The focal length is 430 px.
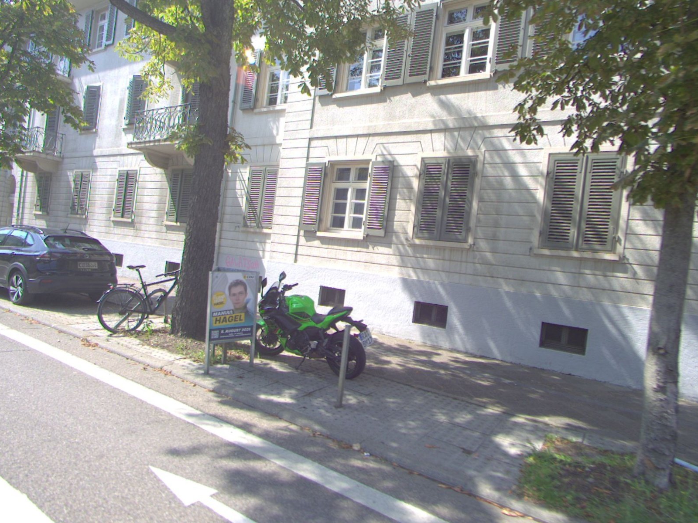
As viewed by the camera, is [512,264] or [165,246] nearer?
[512,264]

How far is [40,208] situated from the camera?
19.7 meters

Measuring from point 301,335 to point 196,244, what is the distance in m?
2.23

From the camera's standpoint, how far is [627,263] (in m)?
7.09

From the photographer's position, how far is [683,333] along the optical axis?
3406 mm

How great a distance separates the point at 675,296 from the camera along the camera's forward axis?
11.2 ft

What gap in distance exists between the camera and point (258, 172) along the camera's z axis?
12.5m

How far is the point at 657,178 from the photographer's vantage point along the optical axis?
336 cm

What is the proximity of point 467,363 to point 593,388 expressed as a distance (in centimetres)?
196

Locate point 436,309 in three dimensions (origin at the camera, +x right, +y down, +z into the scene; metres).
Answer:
(1.86, 0.97, 9.04)

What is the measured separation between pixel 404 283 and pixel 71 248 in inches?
272

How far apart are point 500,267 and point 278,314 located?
4509 millimetres

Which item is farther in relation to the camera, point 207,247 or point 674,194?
point 207,247

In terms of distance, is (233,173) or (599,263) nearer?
(599,263)

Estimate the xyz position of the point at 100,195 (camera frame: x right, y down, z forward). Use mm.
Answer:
(-9600, -2462, 17054)

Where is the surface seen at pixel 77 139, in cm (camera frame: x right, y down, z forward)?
(-1127, -488, 1839)

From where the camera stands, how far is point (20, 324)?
23.8 feet

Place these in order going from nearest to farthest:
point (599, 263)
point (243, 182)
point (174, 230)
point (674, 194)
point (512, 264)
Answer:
point (674, 194) < point (599, 263) < point (512, 264) < point (243, 182) < point (174, 230)

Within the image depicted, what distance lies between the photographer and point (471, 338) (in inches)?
329

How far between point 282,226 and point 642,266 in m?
7.97

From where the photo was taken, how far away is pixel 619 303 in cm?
709

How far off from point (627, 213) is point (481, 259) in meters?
2.57

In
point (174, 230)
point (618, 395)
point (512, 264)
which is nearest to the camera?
point (618, 395)
